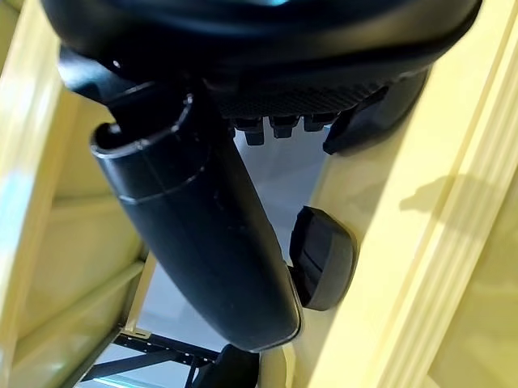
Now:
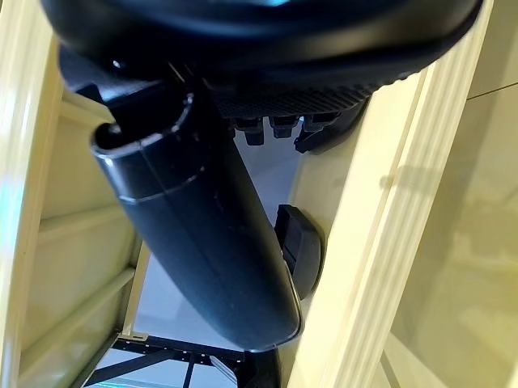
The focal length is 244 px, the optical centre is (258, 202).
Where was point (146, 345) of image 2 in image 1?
[148, 343]
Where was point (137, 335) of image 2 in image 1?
[139, 332]
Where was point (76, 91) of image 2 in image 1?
on the gripper
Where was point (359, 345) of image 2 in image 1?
[401, 373]
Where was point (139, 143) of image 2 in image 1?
on the gripper
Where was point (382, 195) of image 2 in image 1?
[439, 198]
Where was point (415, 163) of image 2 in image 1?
[482, 164]
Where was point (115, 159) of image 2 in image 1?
on the gripper
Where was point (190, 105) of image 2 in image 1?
on the gripper
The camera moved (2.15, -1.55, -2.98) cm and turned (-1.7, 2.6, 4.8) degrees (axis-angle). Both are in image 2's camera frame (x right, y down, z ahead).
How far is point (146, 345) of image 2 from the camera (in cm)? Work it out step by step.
Match in image 1: (148, 343)
Lens distortion: small
Corrected for the turn = (148, 343) rotated by (1.7, -2.6, -4.8) degrees = (148, 345)
Disparity in x = 148 - 146 = 2 px, too small to triangulate
Depth ~ 80.7 cm
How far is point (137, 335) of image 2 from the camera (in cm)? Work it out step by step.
Match in image 1: (139, 332)
Lens distortion: small
Corrected for the turn = (139, 332) rotated by (1.7, -2.6, -4.8) degrees = (138, 336)
Disparity in x = 138 - 137 = 1 px, too small to triangulate
Depth ~ 80.5 cm
